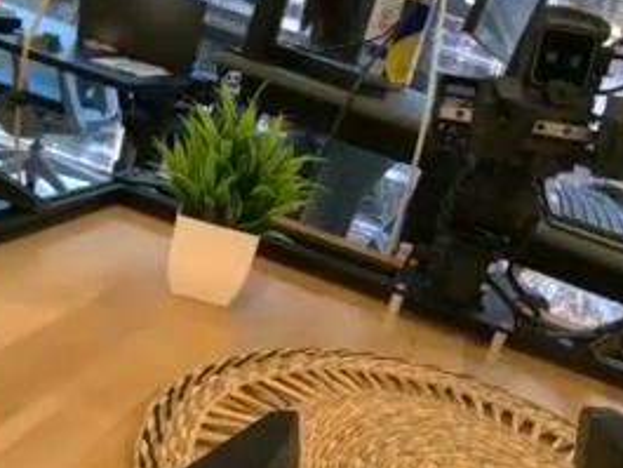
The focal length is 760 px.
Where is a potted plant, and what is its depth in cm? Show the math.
Position in the image: (240, 184)
Edges: (167, 260), (268, 125)
Size in pixels = √((268 - 167)² + (260 - 125)²) = 169 px
Real size ≈ 13.6 cm
Depth = focal length · real size / size in pixels = 760 · 13.6 / 169 = 61.2 cm
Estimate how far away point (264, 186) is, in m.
0.600
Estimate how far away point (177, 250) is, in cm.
61.7
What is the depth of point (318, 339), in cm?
64.3
